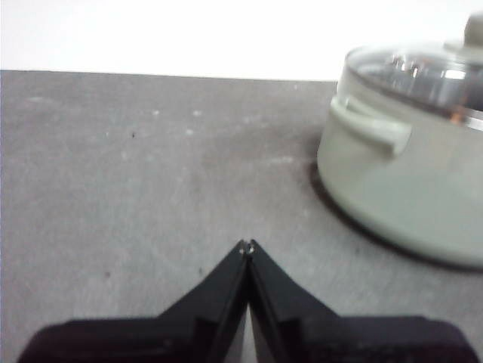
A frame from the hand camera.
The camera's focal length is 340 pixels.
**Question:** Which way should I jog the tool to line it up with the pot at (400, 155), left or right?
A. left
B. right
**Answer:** B

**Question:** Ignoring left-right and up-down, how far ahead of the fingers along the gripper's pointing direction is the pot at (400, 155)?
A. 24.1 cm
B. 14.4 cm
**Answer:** B

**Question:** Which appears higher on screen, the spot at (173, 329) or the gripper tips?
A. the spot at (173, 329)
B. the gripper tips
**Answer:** B

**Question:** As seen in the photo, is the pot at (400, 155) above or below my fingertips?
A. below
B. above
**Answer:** B

